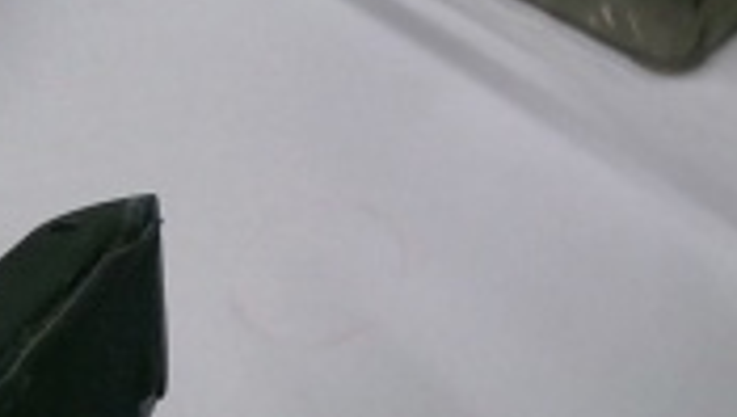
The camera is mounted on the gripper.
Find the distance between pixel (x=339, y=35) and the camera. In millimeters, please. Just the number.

256

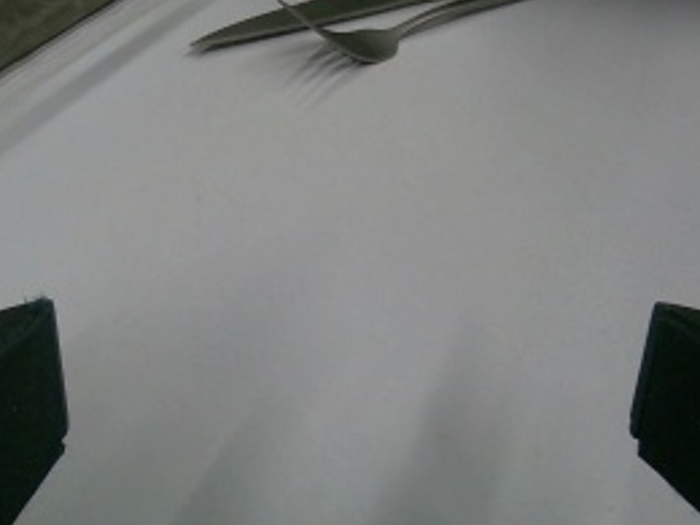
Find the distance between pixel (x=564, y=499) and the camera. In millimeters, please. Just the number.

143

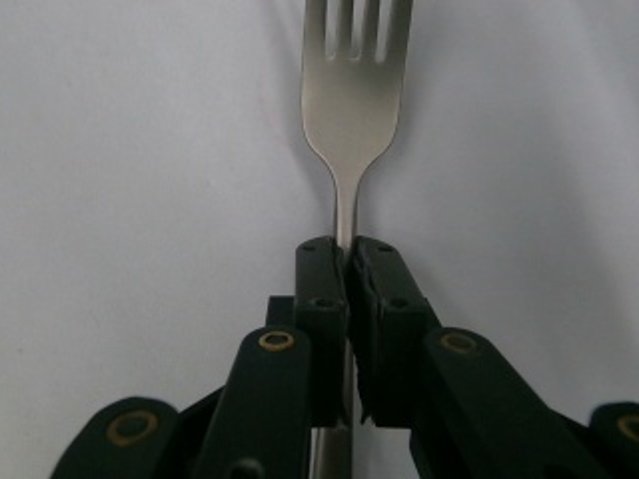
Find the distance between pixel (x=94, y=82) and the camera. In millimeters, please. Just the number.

109

